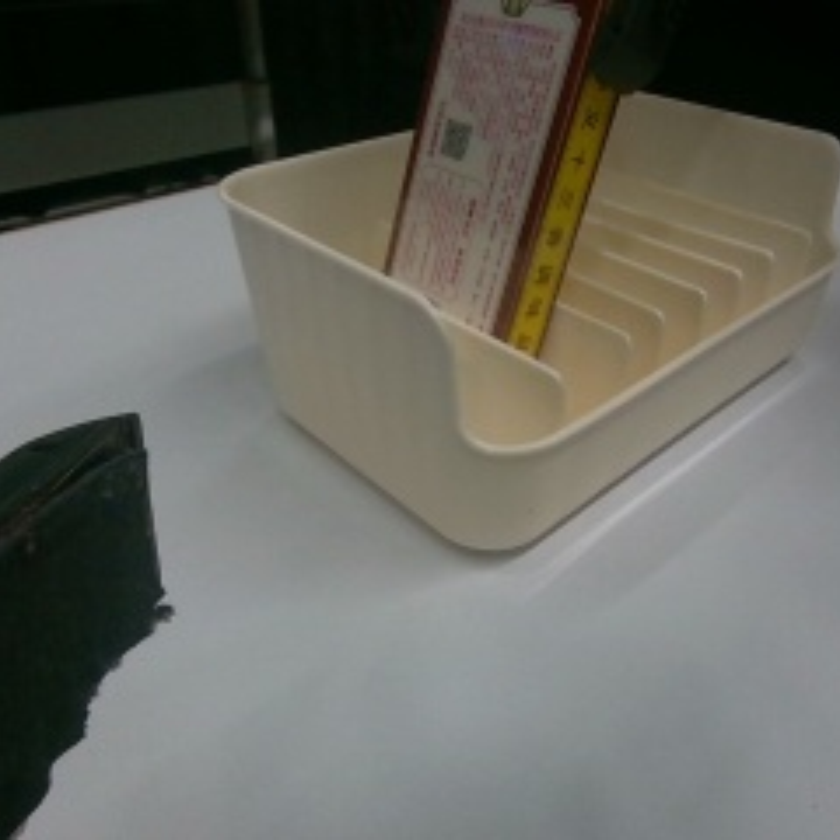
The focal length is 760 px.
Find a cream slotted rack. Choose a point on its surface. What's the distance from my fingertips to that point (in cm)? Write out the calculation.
Where the fingertips would meet: pixel (519, 470), depth ≈ 11.4 cm
Cream slotted rack: pixel (624, 372), depth ≈ 25.0 cm
Forward = object depth - fingertip depth = 25.0 - 11.4 = 13.6 cm
Right of the fingertips ≈ 4.6 cm
Down from the fingertips ≈ -2.3 cm
Straight-line distance = √(forward² + right² + down²) = √(13.6² + 4.6² + (-2.3)²) = 14.5 cm
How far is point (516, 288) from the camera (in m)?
0.239
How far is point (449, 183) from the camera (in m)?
0.252
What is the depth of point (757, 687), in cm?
21.0
